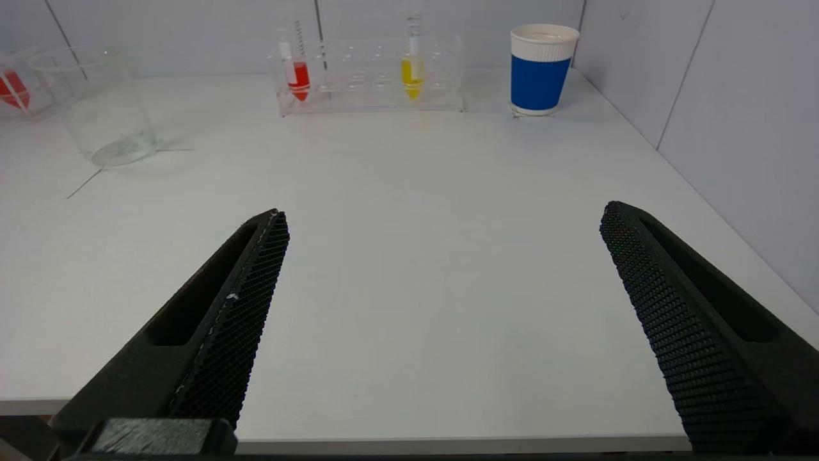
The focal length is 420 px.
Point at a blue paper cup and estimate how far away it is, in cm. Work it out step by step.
Location: (544, 42)
Endpoints: (511, 69), (567, 70)
Apparent size = sqrt((567 - 511)**2 + (70 - 69)**2) = 56 px
True size ~ 6.3 cm
Distance from the camera = focal length * true size / apparent size = 420 * 6.3 / 56 = 47.2 cm
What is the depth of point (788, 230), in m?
0.286
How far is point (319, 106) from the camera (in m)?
0.539
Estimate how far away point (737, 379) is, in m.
0.070
